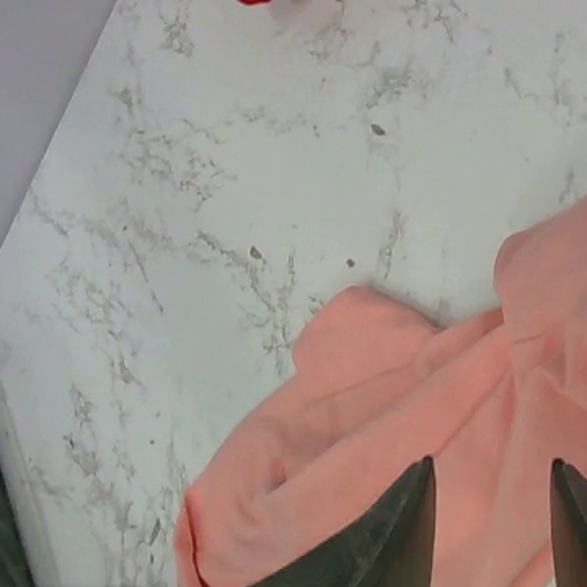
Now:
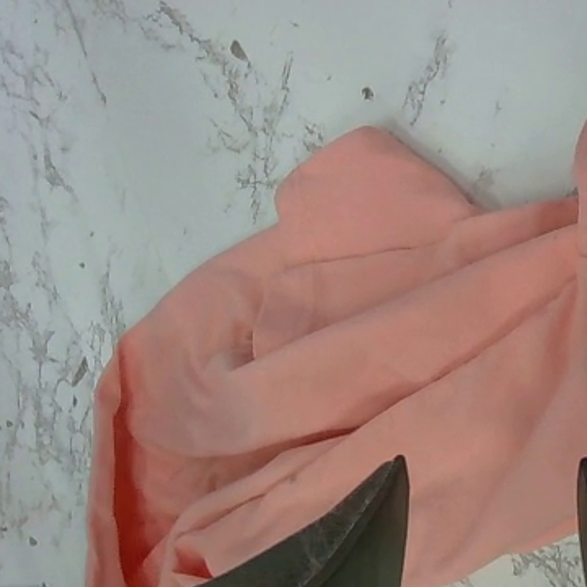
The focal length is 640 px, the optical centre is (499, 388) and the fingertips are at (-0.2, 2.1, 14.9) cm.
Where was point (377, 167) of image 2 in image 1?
[363, 314]
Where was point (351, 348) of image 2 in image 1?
[358, 454]
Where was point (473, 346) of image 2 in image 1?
[449, 432]
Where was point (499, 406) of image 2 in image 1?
[475, 477]
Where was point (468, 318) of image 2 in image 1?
[442, 411]
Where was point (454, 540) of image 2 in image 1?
out of view
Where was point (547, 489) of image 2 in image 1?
[514, 533]
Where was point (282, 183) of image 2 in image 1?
[296, 342]
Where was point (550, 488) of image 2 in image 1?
[516, 531]
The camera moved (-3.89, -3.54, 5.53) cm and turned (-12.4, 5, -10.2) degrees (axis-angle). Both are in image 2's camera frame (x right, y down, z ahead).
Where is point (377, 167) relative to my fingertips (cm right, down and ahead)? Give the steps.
Match in image 1: (363, 314)
Lens distortion: small
Without the rotation = (363, 314) rotated by (12.4, -5, 10.2) degrees = (324, 134)
Disparity in x = 324 - 377 = -53 px
Pixels from centre = 324 - 499 = -175 px
Depth = (focal length · move right - pixels from centre · move ahead) / disparity = (640 · (-3.89) - (-175) · 5.53) / (-53) = (-2489.6 - (-967.75)) / (-53) = -1521.85 / (-53) = 28.7 cm
Right of the camera = (x - centre x) · depth / focal length = (377 - 499) · 28.7 / 640 = -5.5 cm
Down from the camera = (y - centre y) · depth / focal length = (167 - 388) · 28.7 / 640 = -9.9 cm
From the fingertips = (right, down, depth) - fingertips = (-5.5, -9.9, 28.7) - (-0.2, 2.1, 14.9) = (-5.3, -12.0, 13.8) cm
Between the fingers? no
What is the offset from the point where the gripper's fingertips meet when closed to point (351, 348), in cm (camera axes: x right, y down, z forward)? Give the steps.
Match in image 1: (358, 454)
Lens distortion: small
Without the rotation = (358, 454) rotated by (12.4, -5, 10.2) degrees = (300, 284)
Disparity in y = 284 - 348 = -64 px
Pixels from centre = 284 - 388 = -104 px
Depth = (focal length · move down - pixels from centre · move ahead) / disparity = (640 · (-3.54) - (-104) · 5.53) / (-64) = (-2265.6 - (-575.12)) / (-64) = -1690.48 / (-64) = 26.4 cm
Right of the camera = (x - centre x) · depth / focal length = (351 - 499) · 26.4 / 640 = -6.1 cm
Down from the camera = (y - centre y) · depth / focal length = (348 - 388) · 26.4 / 640 = -1.6 cm
From the fingertips = (right, down, depth) - fingertips = (-6.1, -1.6, 26.4) - (-0.2, 2.1, 14.9) = (-5.9, -3.7, 11.5) cm
Between the fingers? no
